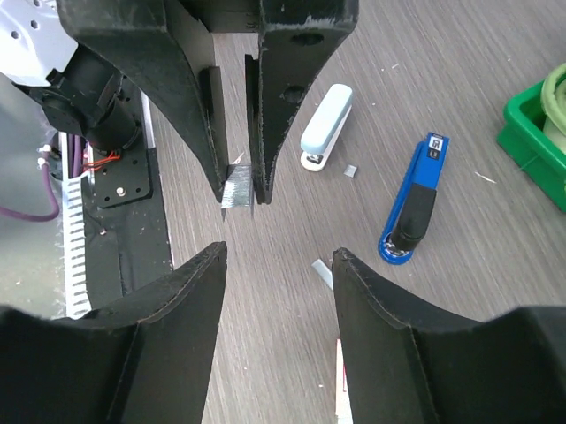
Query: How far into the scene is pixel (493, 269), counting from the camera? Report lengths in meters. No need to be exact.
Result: 0.36
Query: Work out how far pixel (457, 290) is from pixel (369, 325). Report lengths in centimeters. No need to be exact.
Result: 32
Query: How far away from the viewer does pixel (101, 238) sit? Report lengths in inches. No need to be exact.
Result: 16
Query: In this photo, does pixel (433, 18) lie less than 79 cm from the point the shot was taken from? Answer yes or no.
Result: Yes
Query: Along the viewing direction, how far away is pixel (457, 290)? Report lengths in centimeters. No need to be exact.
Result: 36
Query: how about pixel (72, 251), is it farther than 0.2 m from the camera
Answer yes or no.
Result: Yes
